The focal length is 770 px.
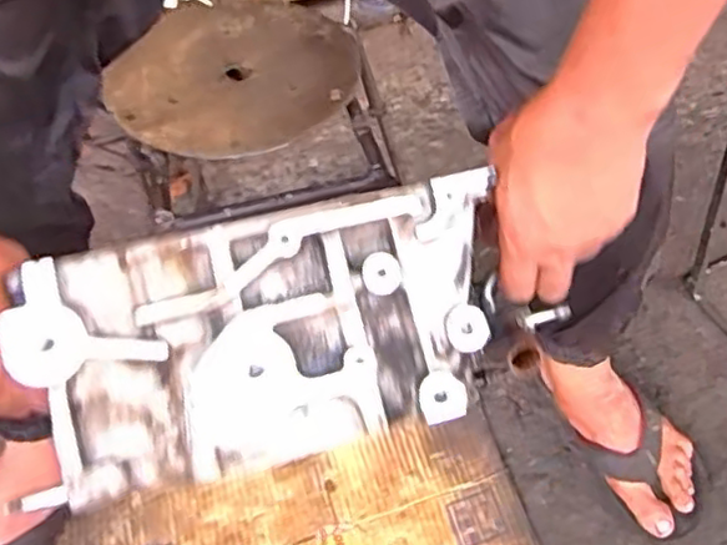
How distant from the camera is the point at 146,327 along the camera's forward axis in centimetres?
39.0

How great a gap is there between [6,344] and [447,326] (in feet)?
0.651

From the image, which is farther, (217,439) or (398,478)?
(398,478)

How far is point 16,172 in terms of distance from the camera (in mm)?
546

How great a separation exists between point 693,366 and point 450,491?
0.323 meters

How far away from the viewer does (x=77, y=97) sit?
1.956ft

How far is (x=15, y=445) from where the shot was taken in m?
0.795

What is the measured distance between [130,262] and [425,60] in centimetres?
97.2

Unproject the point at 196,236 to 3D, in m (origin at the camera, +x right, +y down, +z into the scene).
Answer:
(-0.077, -0.018, 0.393)

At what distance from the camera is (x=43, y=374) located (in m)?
0.381

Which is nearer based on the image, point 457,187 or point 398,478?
point 457,187

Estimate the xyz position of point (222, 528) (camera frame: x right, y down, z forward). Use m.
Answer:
(-0.133, 0.253, 0.801)

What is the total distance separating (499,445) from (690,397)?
22.9 centimetres

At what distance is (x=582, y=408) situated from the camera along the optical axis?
2.503 ft

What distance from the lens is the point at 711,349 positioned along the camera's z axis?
0.860 m

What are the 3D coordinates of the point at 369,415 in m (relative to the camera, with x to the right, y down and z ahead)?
(0.005, 0.070, 0.381)

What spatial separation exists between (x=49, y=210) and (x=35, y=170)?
30 millimetres

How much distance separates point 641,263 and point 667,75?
0.824ft

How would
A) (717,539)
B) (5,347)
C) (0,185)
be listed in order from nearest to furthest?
(5,347)
(0,185)
(717,539)

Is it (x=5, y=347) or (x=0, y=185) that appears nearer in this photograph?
(x=5, y=347)

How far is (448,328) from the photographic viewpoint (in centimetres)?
38.8

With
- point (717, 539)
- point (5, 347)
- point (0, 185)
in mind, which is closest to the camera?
point (5, 347)

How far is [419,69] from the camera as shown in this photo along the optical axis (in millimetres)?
1269
